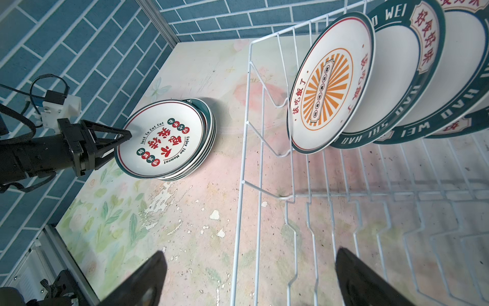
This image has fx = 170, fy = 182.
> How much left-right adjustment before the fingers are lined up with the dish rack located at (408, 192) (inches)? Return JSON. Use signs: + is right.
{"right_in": 8.7}
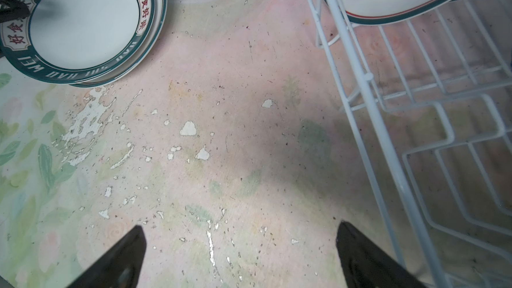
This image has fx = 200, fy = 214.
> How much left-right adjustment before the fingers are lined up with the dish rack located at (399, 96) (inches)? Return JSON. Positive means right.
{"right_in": 6.6}
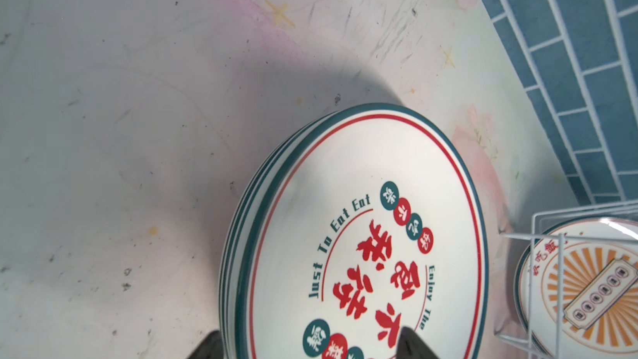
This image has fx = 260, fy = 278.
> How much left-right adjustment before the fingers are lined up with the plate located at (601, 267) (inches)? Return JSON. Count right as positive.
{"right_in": 13.6}
